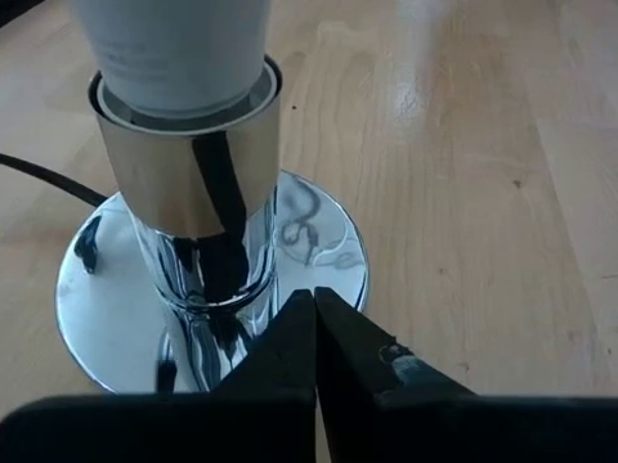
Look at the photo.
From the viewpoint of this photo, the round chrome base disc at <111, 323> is 12.8 cm away.
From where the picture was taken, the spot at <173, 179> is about 8.3 cm away.
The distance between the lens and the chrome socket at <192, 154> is 7.9 cm.
